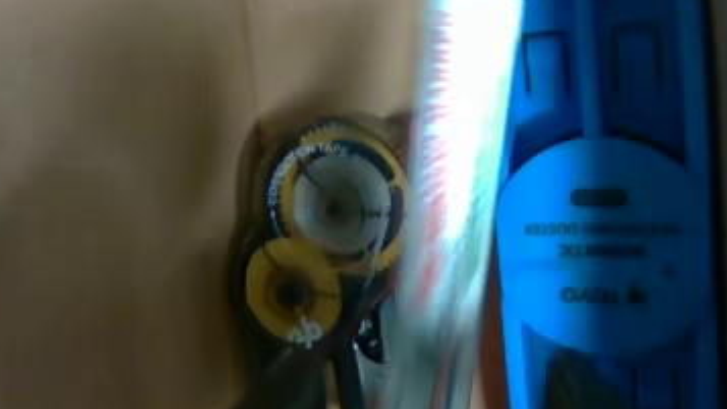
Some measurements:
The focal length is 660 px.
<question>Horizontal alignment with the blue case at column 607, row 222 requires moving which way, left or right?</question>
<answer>Right.</answer>
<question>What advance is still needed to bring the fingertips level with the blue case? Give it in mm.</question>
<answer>61 mm.</answer>
